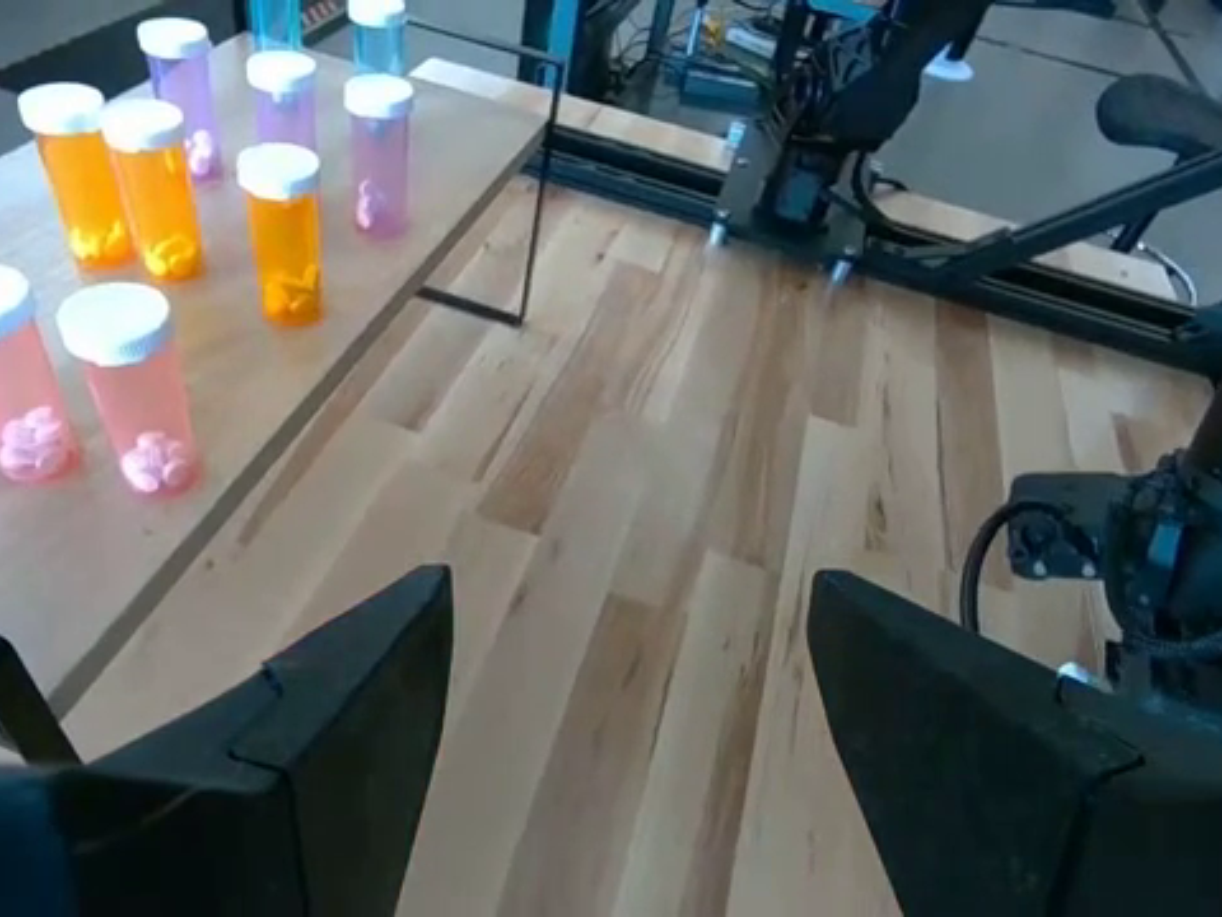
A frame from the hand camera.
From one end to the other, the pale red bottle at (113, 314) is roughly 6.4cm.
